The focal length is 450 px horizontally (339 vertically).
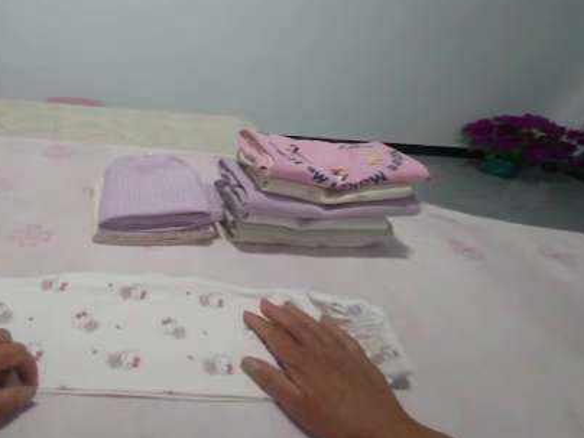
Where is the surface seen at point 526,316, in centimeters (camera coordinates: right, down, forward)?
(24.1, 13.5, 62.8)

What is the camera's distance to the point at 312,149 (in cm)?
60.2

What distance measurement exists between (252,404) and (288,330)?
0.089m

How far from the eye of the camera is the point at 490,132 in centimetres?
253.7

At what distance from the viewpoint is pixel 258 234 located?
1.904 ft

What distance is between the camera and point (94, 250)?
502 millimetres

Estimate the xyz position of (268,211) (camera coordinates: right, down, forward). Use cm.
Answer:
(-2.8, -1.3, 55.4)

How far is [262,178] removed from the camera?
0.532 m

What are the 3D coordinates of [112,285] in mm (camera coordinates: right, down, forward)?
(-176, 91, 438)

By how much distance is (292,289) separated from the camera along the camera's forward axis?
531 millimetres

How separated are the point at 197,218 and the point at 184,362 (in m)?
0.210

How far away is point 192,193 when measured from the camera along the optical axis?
0.544m

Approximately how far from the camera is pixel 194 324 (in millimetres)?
442

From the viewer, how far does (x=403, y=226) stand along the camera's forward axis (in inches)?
30.75

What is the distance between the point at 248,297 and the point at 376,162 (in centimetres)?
25.5
